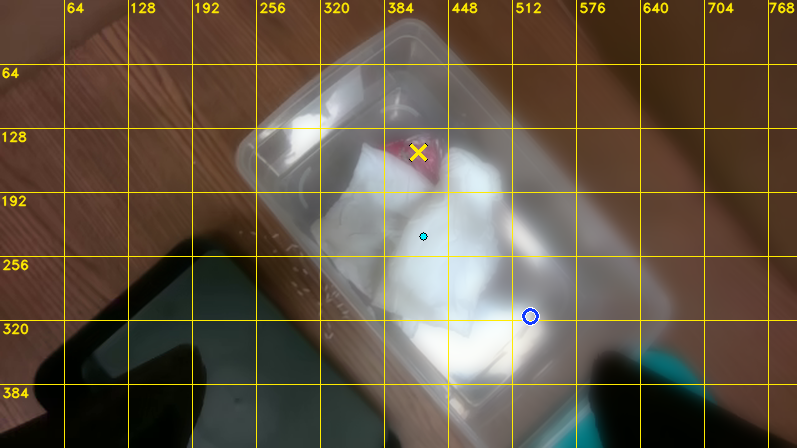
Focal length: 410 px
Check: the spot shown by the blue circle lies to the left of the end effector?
nope
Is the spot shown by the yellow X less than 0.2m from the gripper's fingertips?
nope
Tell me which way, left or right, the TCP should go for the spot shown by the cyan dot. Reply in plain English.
Right, that's it.
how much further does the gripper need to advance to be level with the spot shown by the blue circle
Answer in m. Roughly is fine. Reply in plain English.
About 0.25m along the axis.
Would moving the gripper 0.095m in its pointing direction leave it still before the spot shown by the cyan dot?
yep
